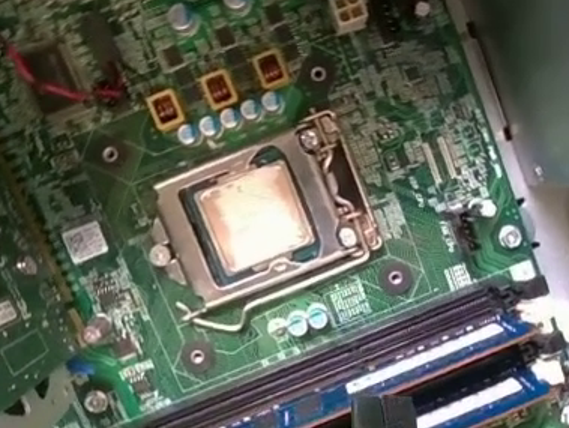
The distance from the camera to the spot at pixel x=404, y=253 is 206 millimeters.
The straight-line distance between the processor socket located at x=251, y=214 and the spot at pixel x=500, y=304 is 90 millimeters.
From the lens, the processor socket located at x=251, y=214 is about 202 millimeters away.
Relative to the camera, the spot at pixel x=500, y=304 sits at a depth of 196 millimeters.
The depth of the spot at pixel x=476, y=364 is 194 millimeters.
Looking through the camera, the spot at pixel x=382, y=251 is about 206 millimeters away.
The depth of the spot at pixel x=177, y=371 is 210 millimeters.
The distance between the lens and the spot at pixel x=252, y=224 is 202 millimeters.
